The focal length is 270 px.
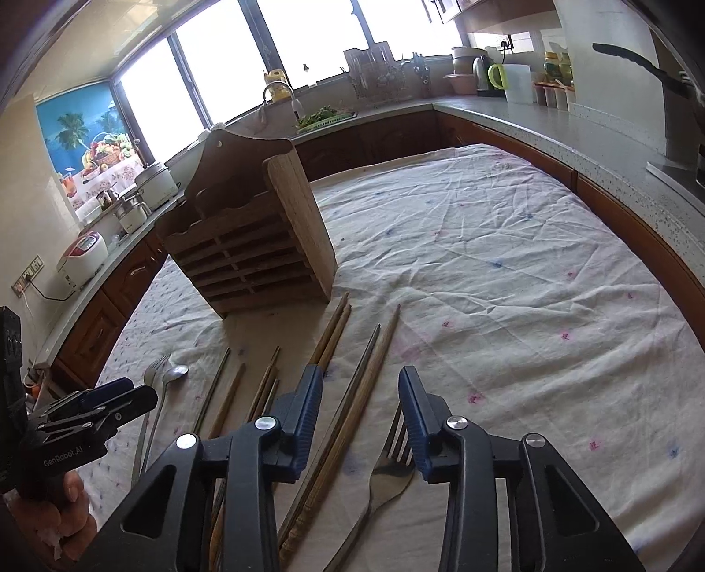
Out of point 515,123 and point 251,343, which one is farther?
point 515,123

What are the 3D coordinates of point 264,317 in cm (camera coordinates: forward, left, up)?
(26.5, 9.6, -1.5)

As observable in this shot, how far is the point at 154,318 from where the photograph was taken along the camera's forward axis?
35.3cm

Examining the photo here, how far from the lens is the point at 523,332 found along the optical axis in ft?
0.544

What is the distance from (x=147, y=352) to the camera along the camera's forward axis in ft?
0.961

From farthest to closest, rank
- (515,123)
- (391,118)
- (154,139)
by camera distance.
(154,139), (391,118), (515,123)

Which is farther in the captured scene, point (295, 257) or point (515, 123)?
point (515, 123)

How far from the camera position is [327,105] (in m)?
1.330

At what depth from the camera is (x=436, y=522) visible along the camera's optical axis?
0.336ft

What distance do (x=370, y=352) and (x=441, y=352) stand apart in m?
0.052

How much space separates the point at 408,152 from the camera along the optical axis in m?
1.083

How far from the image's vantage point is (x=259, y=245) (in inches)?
8.42

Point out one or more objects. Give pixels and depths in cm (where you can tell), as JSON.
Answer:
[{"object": "wrinkled floral tablecloth", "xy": [507, 247], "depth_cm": 23.1}, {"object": "slatted wooden utensil holder", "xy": [251, 247], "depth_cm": 21.6}, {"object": "rice cooker", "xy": [84, 260]}, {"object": "counter", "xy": [551, 128], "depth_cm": 34.9}]

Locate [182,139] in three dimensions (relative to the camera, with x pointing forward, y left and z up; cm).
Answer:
(155.2, 141.9, 131.5)

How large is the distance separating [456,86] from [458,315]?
1542mm

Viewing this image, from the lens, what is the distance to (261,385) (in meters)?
0.201

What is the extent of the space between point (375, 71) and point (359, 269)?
56.90 inches

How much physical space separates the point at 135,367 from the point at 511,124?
2.560 ft
